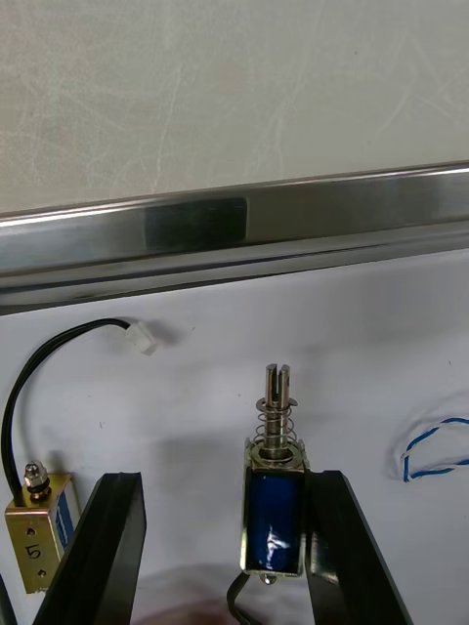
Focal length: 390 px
If I'm looking through this camera, how far away is the white plug? Tell me briefly. -> Around 11.2 centimetres.
What would a ruler say the white plug is, lengthwise? Tell me briefly. -> 1.0 centimetres or so.
